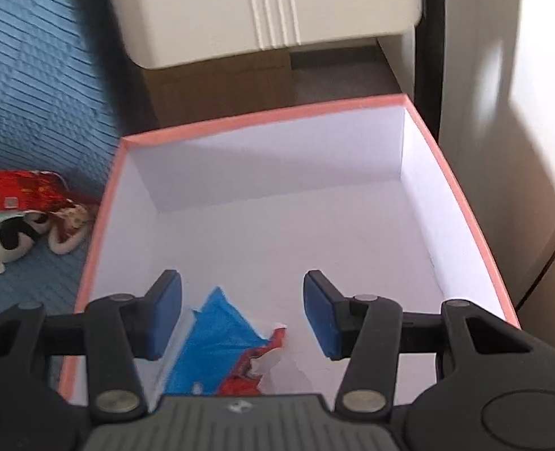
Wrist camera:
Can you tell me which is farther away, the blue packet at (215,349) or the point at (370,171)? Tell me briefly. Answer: Probably the point at (370,171).
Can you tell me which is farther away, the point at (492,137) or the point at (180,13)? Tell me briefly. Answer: Probably the point at (492,137).
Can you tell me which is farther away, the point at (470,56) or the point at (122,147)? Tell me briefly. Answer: Probably the point at (470,56).
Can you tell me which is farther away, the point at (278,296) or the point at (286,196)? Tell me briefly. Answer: Probably the point at (286,196).
